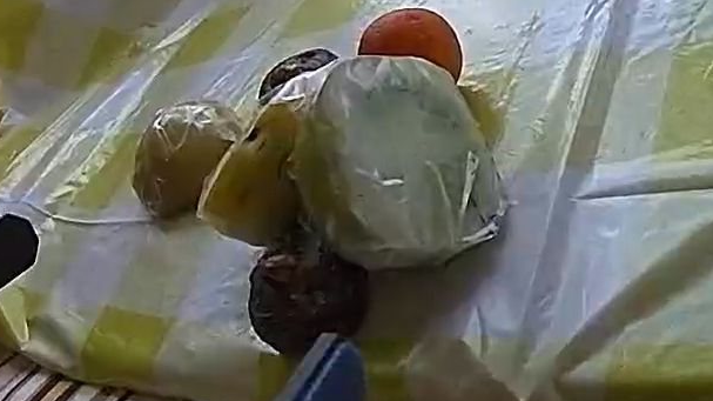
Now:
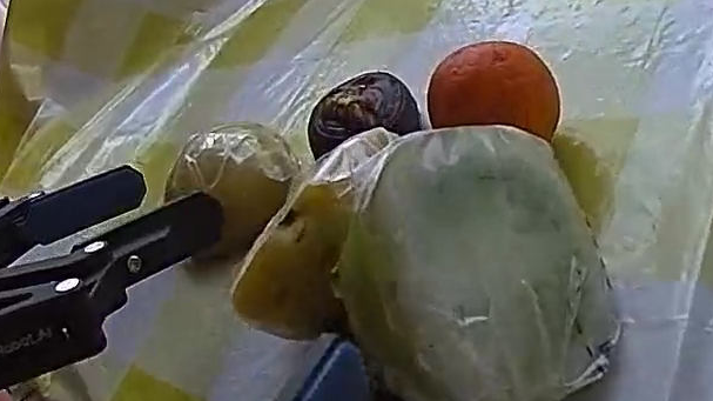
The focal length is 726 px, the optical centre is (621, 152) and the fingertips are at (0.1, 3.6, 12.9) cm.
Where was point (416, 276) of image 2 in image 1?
[351, 150]
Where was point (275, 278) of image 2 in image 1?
[239, 180]
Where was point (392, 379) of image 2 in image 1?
[332, 231]
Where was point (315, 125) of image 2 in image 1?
[265, 91]
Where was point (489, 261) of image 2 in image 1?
[404, 145]
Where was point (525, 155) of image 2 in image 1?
[432, 78]
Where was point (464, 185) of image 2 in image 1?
[386, 93]
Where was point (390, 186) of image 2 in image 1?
[332, 90]
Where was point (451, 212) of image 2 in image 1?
[377, 109]
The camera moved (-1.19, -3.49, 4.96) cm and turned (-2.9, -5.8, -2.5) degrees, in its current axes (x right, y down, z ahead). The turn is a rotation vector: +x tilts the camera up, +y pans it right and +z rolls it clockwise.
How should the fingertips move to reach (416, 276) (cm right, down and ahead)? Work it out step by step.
Match in image 1: (351, 150)
Lens distortion: small
Without the rotation = (351, 150) rotated by (2.9, 5.8, 2.5) degrees = (433, 104)
Disparity in y = 104 − 276 = -172 px
Pixels from centre = 104 − 152 = -48 px
Depth = (focal length × move down − pixels from centre × move ahead) ÷ disparity = (726 × (-3.49) − (-48) × 4.96) ÷ (-172) = (-2533.74 − (-238.08)) ÷ (-172) = -2295.66 ÷ (-172) = 13.3 cm
Right of the camera ≈ -3.9 cm
Down from the camera ≈ 2.4 cm
Offset = (right, down, depth) − fingertips = (-3.9, 2.4, 13.3) − (0.1, 3.6, 12.9) = (-4.0, -1.2, 0.4) cm
Between the fingers? maybe
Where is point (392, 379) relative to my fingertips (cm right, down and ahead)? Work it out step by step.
Match in image 1: (332, 231)
Lens distortion: noticeable, but triangulation still works here
Without the rotation = (332, 231) rotated by (2.9, 5.8, 2.5) degrees = (413, 181)
Disparity in y = 181 − 379 = -198 px
Pixels from centre = 181 − 152 = 29 px
Depth = (focal length × move down − pixels from centre × move ahead) ÷ disparity = (726 × (-3.49) − 29 × 4.96) ÷ (-198) = (-2533.74 − 143.84) ÷ (-198) = -2677.58 ÷ (-198) = 13.5 cm
Right of the camera ≈ -4.6 cm
Down from the camera ≈ 4.5 cm
Offset = (right, down, depth) − fingertips = (-4.6, 4.5, 13.5) − (0.1, 3.6, 12.9) = (-4.7, 0.9, 0.6) cm
Between the fingers? maybe
